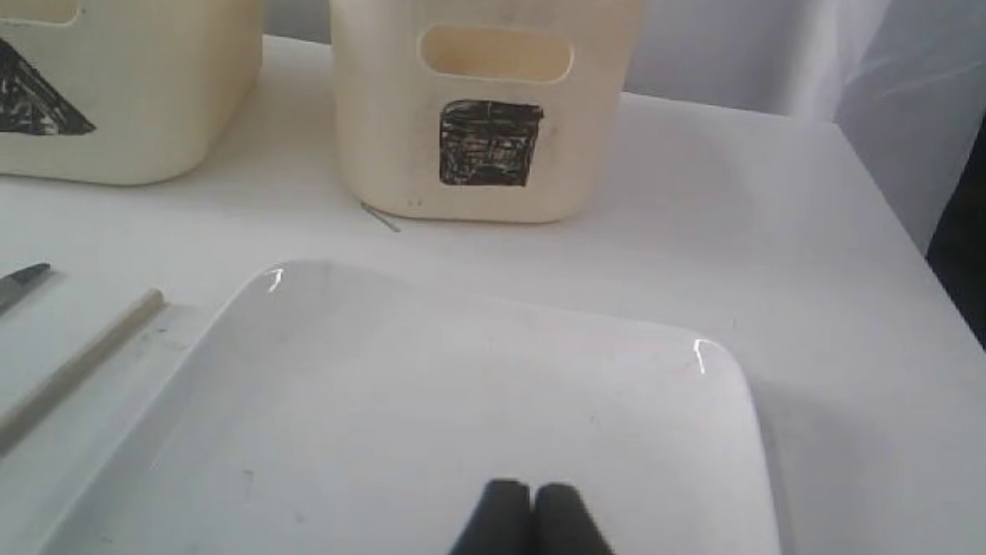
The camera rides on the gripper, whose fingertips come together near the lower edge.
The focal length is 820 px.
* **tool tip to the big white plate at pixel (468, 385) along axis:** 24.3 cm.
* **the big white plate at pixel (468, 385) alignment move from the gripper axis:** Left by 2.6 cm, then down by 8.9 cm.
